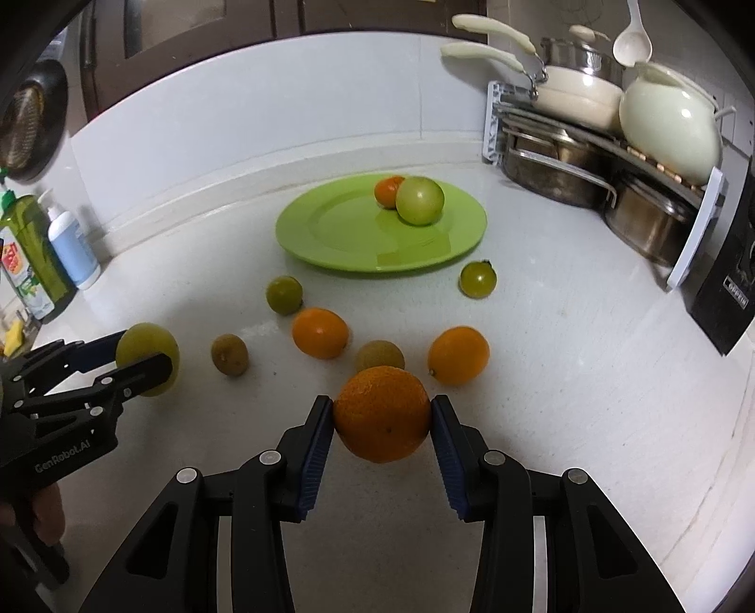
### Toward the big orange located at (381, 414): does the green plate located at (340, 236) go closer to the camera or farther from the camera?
closer

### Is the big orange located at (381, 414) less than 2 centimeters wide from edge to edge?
no

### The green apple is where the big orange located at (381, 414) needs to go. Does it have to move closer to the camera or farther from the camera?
farther

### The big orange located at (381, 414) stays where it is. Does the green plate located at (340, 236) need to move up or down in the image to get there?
down

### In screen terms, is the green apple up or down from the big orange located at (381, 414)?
up

